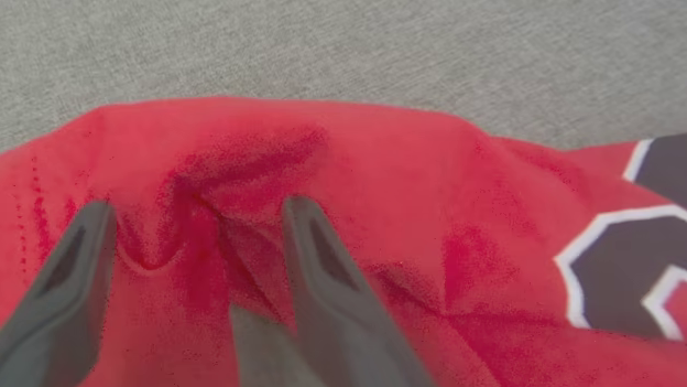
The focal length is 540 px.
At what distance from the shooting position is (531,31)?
0.669ft

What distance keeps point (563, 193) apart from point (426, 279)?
46mm

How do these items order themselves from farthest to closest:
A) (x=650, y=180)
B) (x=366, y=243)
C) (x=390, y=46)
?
1. (x=390, y=46)
2. (x=650, y=180)
3. (x=366, y=243)

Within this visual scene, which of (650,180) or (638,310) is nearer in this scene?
(638,310)

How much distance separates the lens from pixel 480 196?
13.4 cm

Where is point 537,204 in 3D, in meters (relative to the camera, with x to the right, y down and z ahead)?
(0.044, 0.002, 0.137)

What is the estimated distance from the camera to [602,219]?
141mm

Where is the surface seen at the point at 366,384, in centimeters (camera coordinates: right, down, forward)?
(0.3, 2.5, 7.3)

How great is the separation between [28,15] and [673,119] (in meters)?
0.228

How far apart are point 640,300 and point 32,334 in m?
0.122

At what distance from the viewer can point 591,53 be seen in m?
0.203

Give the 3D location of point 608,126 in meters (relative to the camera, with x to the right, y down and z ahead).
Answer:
(0.081, -0.021, 0.188)

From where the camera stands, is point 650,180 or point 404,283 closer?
point 404,283

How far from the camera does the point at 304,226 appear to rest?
0.097 metres

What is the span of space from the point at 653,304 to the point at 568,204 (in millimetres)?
27

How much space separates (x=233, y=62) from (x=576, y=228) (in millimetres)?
113

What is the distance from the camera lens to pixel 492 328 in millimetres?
131

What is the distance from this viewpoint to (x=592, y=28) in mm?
209

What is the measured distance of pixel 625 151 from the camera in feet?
0.550

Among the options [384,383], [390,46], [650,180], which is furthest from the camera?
[390,46]

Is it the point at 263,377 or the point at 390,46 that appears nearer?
the point at 263,377

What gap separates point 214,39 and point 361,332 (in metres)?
0.139

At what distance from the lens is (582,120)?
0.616ft
